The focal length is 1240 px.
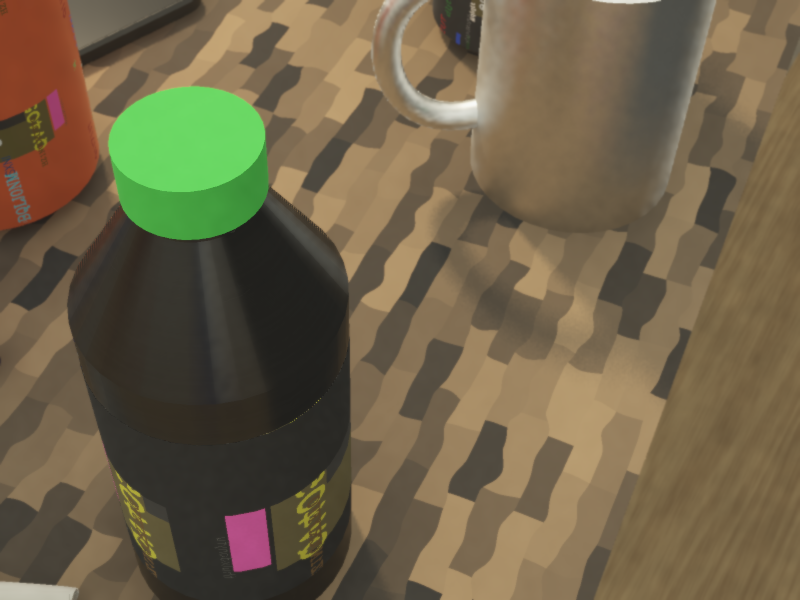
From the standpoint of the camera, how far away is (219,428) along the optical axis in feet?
0.855

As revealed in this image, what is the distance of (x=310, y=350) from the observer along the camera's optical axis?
0.855 ft

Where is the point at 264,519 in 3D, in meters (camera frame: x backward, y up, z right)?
(-0.293, -0.052, -0.032)

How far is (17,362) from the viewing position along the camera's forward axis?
38.9cm

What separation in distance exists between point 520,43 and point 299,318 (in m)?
0.161

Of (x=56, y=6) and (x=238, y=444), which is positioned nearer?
(x=238, y=444)

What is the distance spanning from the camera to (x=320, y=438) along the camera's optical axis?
285 mm

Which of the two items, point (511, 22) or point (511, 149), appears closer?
point (511, 22)

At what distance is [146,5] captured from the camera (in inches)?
19.50

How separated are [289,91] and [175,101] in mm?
234

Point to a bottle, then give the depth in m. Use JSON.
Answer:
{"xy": [217, 358], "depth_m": 0.251}

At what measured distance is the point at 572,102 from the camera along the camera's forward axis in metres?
0.388

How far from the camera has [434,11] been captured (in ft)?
1.626

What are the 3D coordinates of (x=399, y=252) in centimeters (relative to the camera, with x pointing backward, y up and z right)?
(-42.3, 1.6, 0.0)

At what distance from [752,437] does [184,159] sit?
1.097 metres

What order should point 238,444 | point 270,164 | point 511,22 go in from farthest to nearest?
1. point 270,164
2. point 511,22
3. point 238,444

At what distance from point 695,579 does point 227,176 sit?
3.279ft

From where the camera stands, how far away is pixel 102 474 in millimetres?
364
